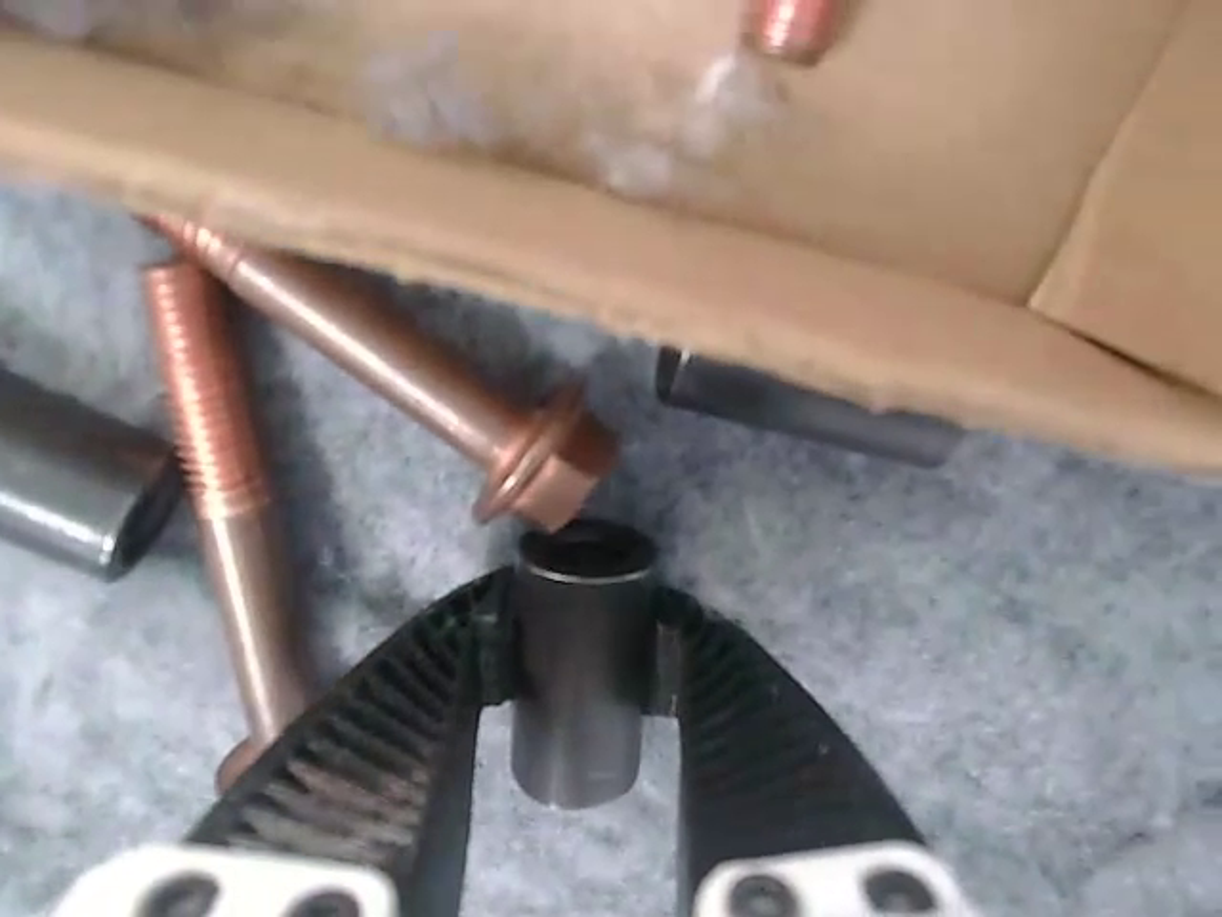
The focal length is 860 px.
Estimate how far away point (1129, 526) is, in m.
0.109
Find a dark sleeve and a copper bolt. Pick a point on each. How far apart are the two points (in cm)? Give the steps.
Dark sleeve: pixel (577, 690), depth ≈ 10.8 cm
Copper bolt: pixel (365, 352), depth ≈ 9.2 cm
Difference in the image plane ≈ 4.6 cm
Depth difference = 10.8 - 9.2 = 1.6 cm
Distance = sqrt(difference in the image plane^2 + depth difference^2) = sqrt(4.6^2 + 1.6^2) = 4.9 cm
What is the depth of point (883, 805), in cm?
8.4
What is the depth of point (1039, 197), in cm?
9.7
